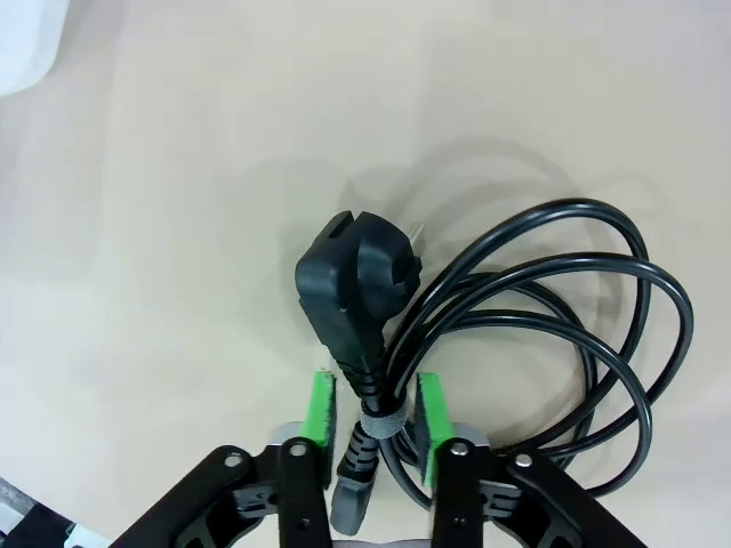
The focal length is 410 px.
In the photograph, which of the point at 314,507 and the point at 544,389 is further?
the point at 544,389

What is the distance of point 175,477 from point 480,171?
23.9 cm

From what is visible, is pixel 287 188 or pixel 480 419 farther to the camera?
pixel 480 419

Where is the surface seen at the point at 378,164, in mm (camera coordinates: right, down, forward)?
(4, -42, 142)

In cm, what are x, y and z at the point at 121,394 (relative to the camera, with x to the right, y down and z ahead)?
(-13.8, 6.2, 19.9)

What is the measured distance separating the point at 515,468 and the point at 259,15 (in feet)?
0.551

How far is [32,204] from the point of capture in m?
0.165

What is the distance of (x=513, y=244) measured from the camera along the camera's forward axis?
0.145 meters

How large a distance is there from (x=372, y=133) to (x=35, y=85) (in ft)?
0.583

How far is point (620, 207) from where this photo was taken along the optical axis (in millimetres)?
134

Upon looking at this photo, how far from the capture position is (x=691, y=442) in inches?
6.57

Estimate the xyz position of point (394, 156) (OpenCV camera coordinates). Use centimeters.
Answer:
(1.0, -4.5, 14.0)

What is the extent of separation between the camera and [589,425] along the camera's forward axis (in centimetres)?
16.5

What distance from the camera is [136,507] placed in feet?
0.795

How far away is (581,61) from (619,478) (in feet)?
0.560

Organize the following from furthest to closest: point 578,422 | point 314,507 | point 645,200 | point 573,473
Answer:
1. point 573,473
2. point 578,422
3. point 645,200
4. point 314,507

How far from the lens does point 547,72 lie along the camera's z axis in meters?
0.122

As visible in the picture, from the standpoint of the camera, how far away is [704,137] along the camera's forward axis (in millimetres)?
118

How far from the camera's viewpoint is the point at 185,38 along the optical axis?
13.1cm

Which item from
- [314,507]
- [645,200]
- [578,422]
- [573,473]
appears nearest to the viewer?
[314,507]

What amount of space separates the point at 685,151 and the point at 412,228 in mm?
117

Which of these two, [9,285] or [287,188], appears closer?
[287,188]

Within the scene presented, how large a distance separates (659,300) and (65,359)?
1.024ft
